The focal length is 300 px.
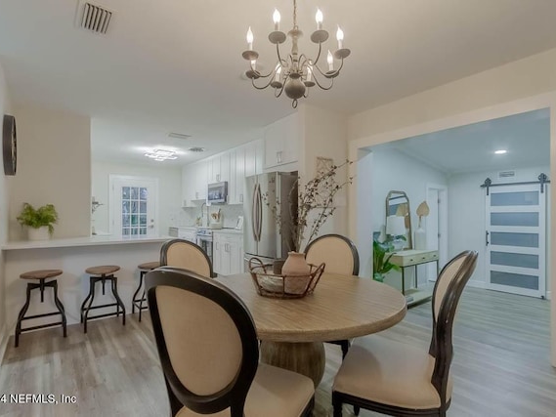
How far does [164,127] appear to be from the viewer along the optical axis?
430cm

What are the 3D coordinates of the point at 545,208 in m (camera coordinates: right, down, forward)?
(4.08, 0.00, 4.53)

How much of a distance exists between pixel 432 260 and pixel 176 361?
462 centimetres

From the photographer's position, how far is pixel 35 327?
298cm

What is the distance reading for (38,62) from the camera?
252cm

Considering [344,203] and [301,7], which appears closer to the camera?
[301,7]

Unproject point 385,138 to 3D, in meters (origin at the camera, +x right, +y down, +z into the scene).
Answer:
(1.23, -0.80, 3.42)

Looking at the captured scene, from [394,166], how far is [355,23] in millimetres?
3242

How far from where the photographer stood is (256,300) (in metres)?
1.49

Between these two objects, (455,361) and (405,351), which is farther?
(455,361)

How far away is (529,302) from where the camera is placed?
4224 mm

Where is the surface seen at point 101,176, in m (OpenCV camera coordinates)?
(-3.91, -0.72, 6.74)

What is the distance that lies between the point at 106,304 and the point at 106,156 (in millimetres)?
3876

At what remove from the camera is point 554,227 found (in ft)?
7.55

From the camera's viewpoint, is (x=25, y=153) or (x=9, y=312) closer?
(x=9, y=312)

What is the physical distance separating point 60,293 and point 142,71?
7.91 ft

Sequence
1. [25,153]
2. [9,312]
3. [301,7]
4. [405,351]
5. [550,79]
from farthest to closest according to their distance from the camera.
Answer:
[25,153] → [9,312] → [550,79] → [301,7] → [405,351]

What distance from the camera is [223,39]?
2.17m

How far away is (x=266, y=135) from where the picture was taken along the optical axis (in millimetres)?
4284

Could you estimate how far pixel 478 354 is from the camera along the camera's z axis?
101 inches

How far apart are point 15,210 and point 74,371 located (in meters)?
2.29

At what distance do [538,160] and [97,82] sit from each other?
5.98 m

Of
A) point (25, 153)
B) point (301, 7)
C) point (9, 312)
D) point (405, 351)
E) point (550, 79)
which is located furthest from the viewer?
point (25, 153)
